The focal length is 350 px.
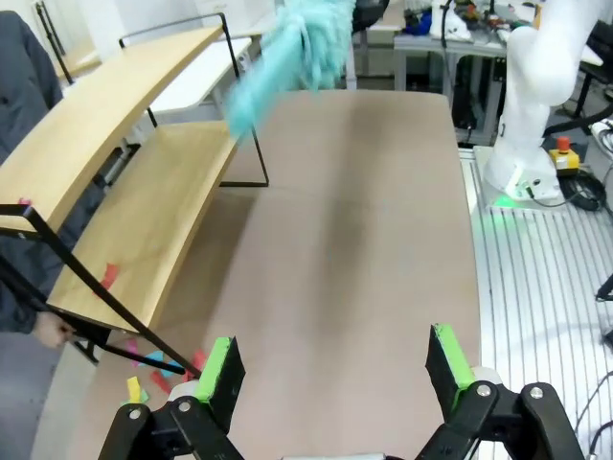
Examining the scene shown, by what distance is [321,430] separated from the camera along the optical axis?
405mm

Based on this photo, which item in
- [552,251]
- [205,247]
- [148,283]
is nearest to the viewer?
[148,283]

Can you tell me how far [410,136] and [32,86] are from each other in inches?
31.76

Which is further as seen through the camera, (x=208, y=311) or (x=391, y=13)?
(x=391, y=13)

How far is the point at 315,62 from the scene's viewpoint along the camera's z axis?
0.259 metres

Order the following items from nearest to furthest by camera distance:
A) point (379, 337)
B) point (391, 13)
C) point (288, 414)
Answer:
point (288, 414) < point (379, 337) < point (391, 13)

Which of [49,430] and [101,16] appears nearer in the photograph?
[49,430]

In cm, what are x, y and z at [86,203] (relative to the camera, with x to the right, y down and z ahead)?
(-46.0, -6.7, 61.2)

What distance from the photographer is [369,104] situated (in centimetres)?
85.9

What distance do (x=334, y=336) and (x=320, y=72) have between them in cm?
35.8

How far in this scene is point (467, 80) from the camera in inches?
83.42

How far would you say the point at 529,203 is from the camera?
75.7 centimetres

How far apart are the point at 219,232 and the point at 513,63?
0.699 metres

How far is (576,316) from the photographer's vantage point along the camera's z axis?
56.8cm

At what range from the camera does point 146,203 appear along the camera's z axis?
47.8 centimetres

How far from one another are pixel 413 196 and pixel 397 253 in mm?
136

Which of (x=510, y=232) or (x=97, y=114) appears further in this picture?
(x=510, y=232)

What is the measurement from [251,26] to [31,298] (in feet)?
5.792

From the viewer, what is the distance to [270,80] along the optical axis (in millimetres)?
217

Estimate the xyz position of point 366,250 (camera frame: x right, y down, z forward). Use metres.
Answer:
(0.093, 0.024, 0.576)

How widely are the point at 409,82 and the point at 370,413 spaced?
2548mm

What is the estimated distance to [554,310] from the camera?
23.22 inches

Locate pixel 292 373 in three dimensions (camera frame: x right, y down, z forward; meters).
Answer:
(-0.025, 0.191, 0.460)
